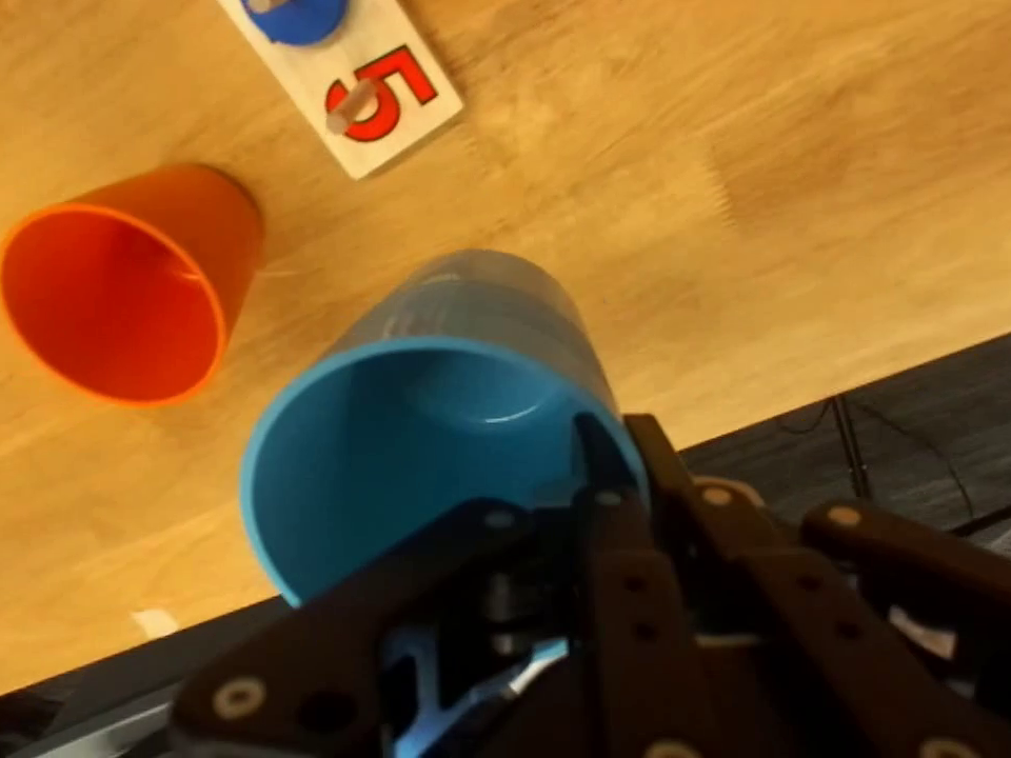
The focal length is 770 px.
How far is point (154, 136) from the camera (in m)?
0.314
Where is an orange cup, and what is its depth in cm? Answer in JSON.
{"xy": [127, 261], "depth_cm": 32.6}
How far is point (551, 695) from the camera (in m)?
0.087
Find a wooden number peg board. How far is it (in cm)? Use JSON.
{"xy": [375, 48], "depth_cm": 28.3}
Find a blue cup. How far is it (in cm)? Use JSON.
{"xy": [422, 422], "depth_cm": 22.8}
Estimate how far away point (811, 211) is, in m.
0.315
